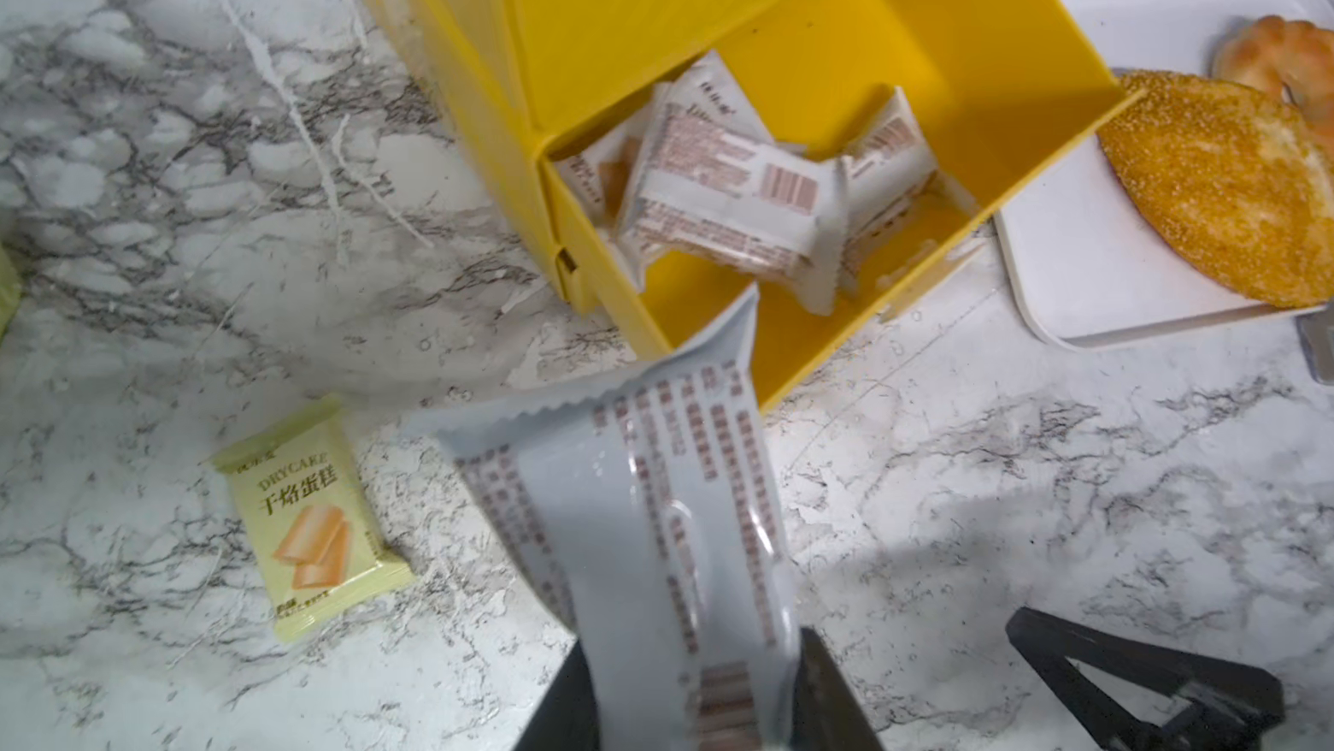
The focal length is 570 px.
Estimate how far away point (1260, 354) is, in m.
0.353
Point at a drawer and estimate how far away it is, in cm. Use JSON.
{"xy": [935, 14], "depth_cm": 24.1}
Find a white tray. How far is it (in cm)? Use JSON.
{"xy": [1106, 289], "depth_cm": 34.0}
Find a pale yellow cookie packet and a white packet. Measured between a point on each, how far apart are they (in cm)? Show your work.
Pale yellow cookie packet: at (325, 560), depth ≈ 23.6 cm
White packet: at (889, 161), depth ≈ 21.9 cm
Difference in the image plane ≈ 27.1 cm
Depth difference = 23.6 - 21.9 = 1.7 cm
Straight-line distance = sqrt(difference in the image plane^2 + depth difference^2) = sqrt(27.1^2 + 1.7^2) = 27.2 cm
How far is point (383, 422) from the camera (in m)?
0.263
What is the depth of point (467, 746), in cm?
24.4
